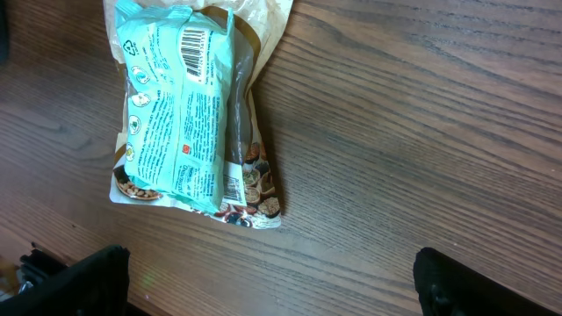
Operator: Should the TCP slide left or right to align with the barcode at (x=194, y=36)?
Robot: left
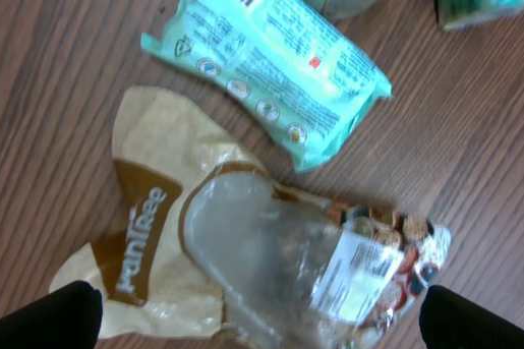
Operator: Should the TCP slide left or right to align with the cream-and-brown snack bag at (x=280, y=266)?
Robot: right
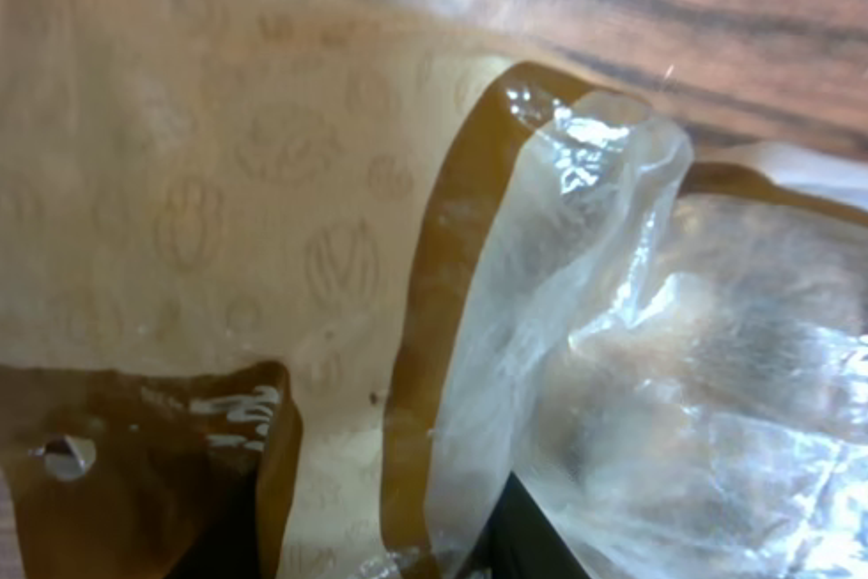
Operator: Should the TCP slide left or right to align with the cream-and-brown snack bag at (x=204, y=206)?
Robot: left
